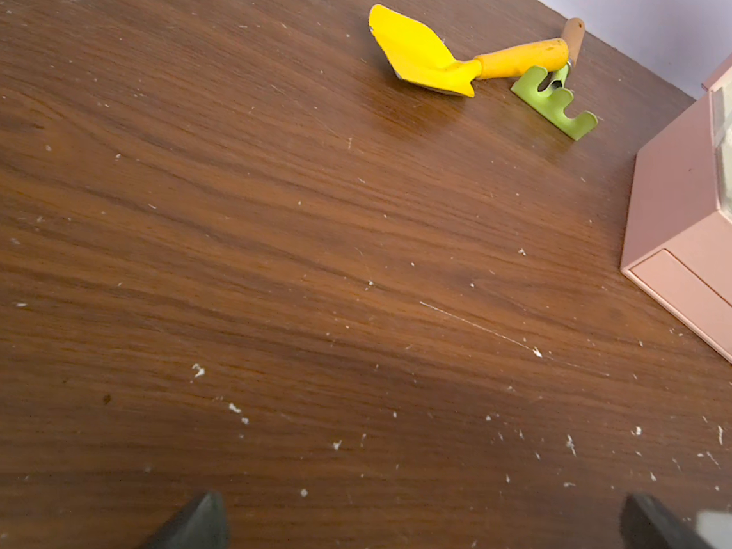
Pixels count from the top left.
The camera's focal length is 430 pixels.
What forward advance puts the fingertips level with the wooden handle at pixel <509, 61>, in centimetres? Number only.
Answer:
31.7
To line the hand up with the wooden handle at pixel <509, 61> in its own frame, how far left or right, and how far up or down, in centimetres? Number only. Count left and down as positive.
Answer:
(-7.5, -5.8)
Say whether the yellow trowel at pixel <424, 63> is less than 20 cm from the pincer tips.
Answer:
No
